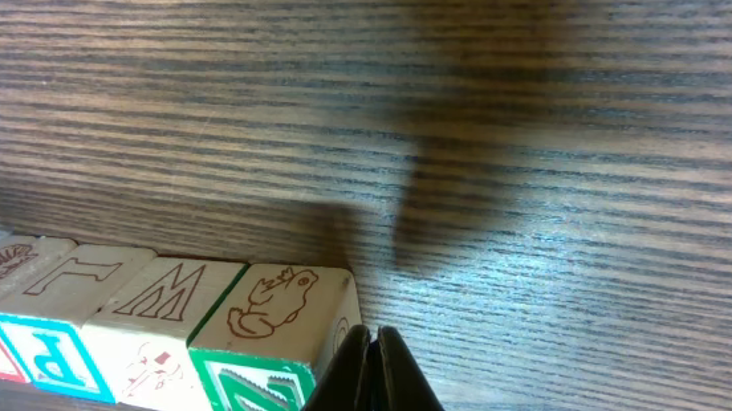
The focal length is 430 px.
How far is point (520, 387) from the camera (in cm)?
11.7
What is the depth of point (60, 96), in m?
0.108
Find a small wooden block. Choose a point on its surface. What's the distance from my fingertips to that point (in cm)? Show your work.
Where the fingertips would meet: pixel (370, 349), depth ≈ 9.5 cm
Small wooden block: pixel (40, 313), depth ≈ 10.5 cm
Forward = object depth - fingertip depth = 10.5 - 9.5 = 1.0 cm
Right of the fingertips ≈ -8.1 cm
Down from the fingertips ≈ -0.5 cm
Total distance = √(forward² + right² + down²) = √(1.0² + (-8.1)² + (-0.5)²) = 8.2 cm
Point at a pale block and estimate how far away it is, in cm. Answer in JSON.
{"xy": [138, 333], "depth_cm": 9.8}
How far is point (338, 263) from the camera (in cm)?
11.2
